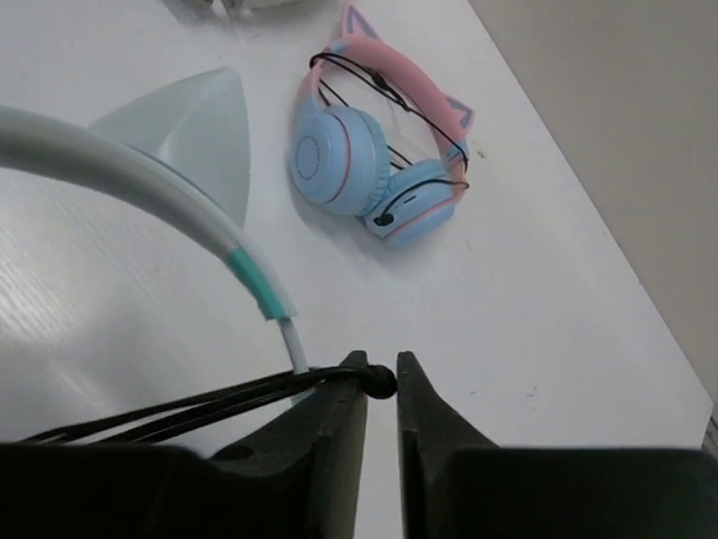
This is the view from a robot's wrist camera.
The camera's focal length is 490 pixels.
The camera sees the pointed cat ear at (x=354, y=24) at a depth of 0.453 metres.
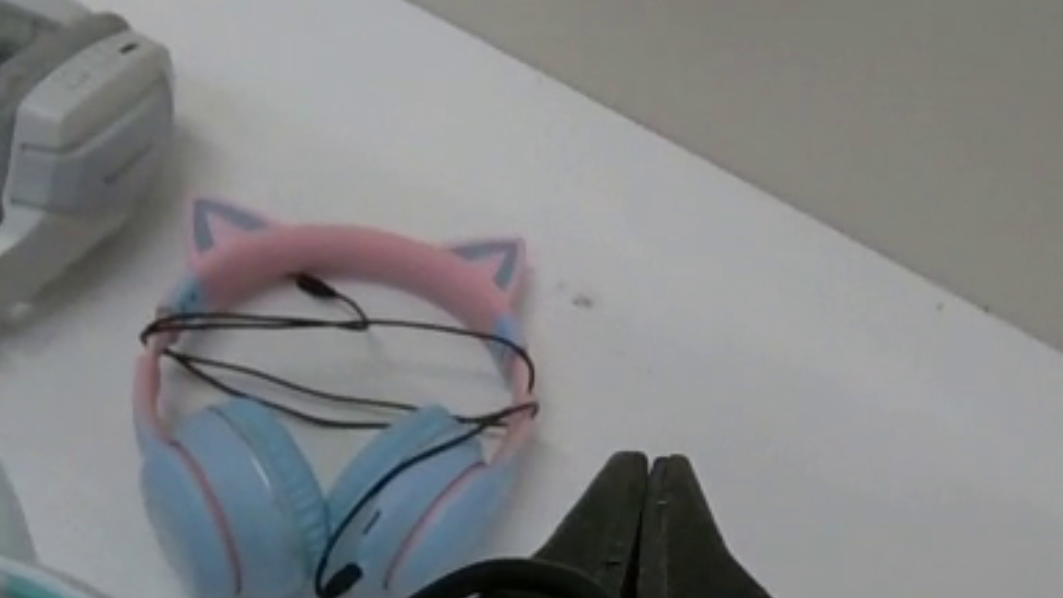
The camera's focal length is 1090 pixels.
The camera sees the headphones at (x=244, y=519) at a depth of 0.418 metres.
